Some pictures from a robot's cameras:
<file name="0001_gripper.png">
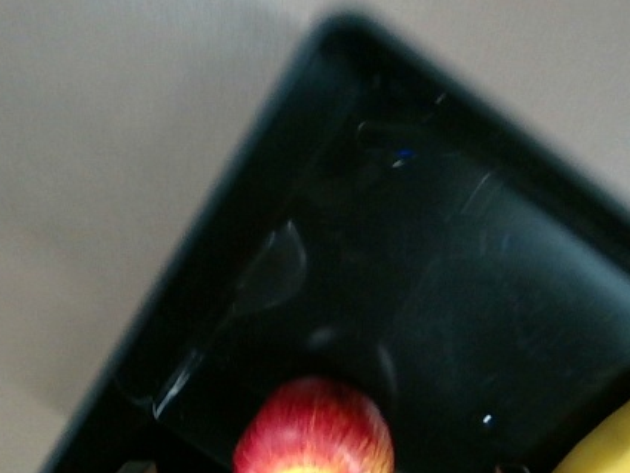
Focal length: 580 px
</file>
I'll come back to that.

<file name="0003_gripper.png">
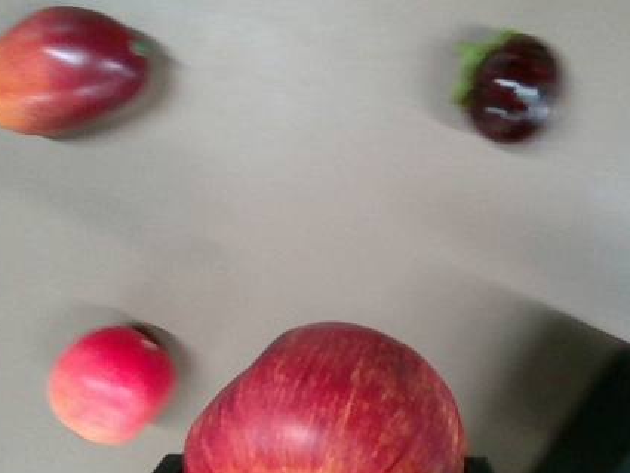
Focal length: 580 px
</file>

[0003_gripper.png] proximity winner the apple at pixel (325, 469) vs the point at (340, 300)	The apple at pixel (325, 469)
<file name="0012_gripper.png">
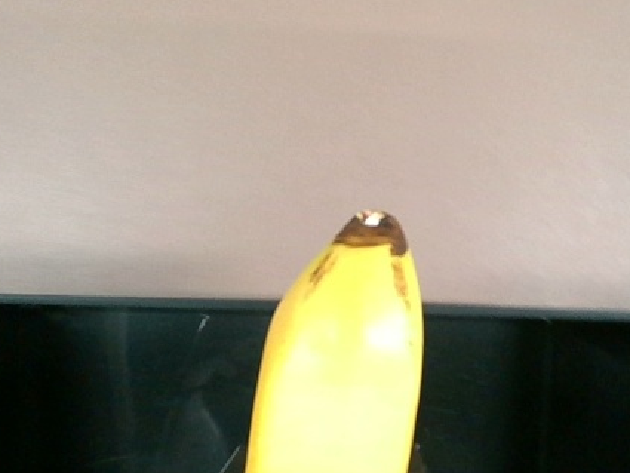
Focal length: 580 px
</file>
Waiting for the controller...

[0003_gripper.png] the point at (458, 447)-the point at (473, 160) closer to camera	The point at (458, 447)
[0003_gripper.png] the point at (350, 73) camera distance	14.9 inches
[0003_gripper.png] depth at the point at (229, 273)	16.4 inches
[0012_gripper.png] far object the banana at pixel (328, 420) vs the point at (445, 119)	The point at (445, 119)
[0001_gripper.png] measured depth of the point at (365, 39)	7.7 inches
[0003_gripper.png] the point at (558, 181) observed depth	14.6 inches
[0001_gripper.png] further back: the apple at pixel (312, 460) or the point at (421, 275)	The point at (421, 275)
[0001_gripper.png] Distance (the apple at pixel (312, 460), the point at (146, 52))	8.1 inches
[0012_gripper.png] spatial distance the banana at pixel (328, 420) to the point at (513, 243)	9.5 inches
